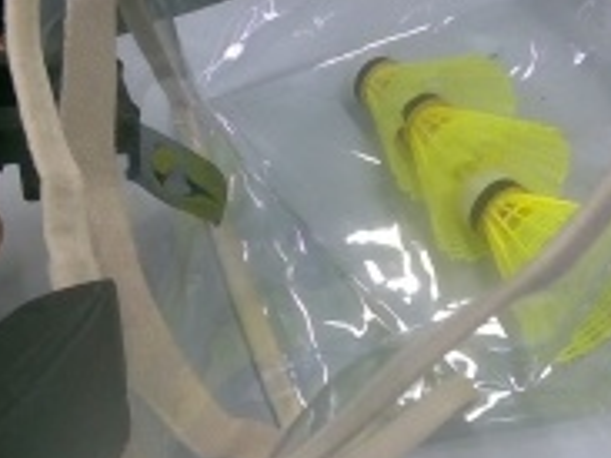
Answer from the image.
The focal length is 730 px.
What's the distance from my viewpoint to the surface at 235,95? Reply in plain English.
Depth: 0.383 m.
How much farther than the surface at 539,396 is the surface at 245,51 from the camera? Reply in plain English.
The surface at 245,51 sits 0.134 m further back.
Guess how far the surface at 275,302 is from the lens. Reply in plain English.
It's 0.307 m away.
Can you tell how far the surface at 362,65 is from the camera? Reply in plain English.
It's about 0.377 m away.
